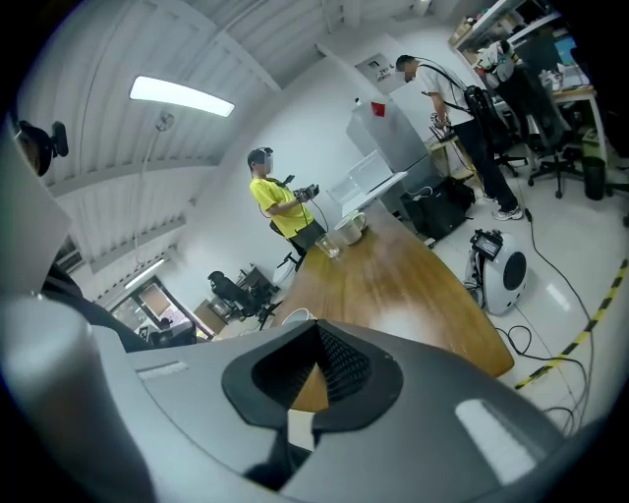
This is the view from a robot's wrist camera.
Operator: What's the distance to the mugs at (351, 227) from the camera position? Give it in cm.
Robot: About 61.7 centimetres.
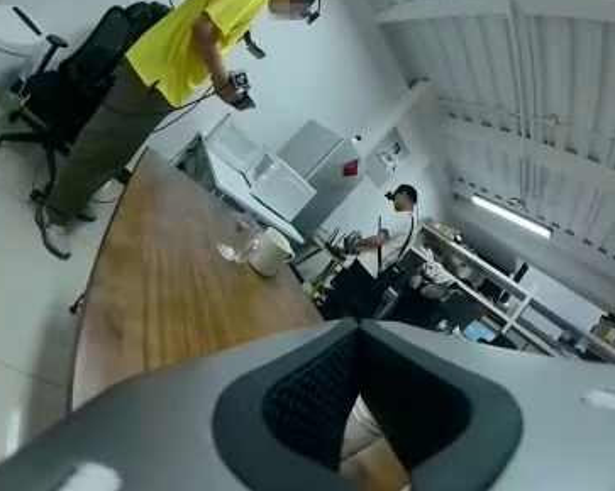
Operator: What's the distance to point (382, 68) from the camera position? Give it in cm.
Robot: About 217.2 centimetres.
